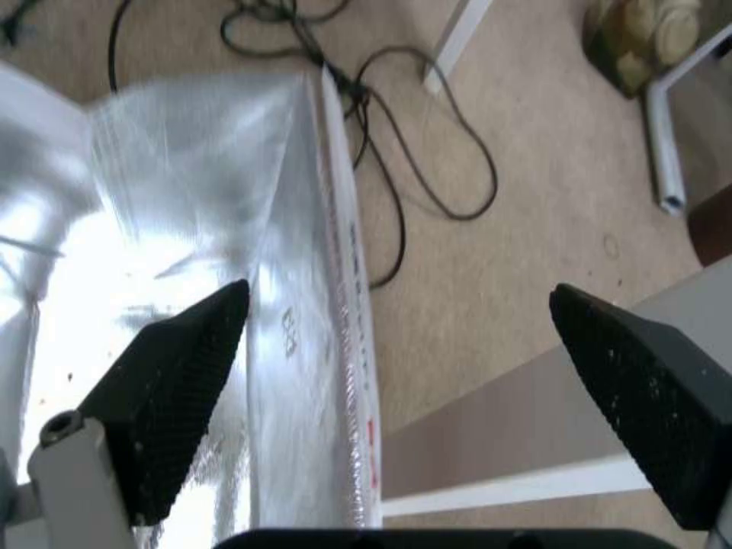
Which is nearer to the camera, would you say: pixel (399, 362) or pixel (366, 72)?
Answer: pixel (399, 362)
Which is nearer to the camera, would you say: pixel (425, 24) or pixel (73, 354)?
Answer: pixel (73, 354)
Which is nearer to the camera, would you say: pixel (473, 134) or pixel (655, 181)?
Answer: pixel (473, 134)
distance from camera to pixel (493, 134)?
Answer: 70.1cm
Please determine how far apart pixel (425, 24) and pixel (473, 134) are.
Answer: 21.0cm
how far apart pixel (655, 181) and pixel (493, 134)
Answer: 50.8cm
